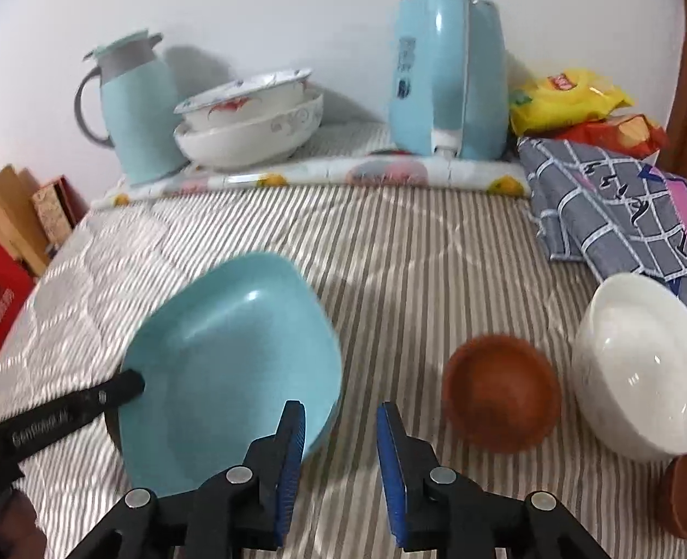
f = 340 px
The z-distance from the camera to the teal thermos jug at (137, 112) is 37 centimetres.
Judging by eye, the striped bed cover at (415, 260) is 27 centimetres from the camera.
As the crow flies, the yellow snack bag at (568, 99) to the teal kettle at (448, 74) is 20 centimetres.
Along the viewing axis, the teal kettle at (448, 74) lies beyond the surface at (256, 388) by 5 centimetres.
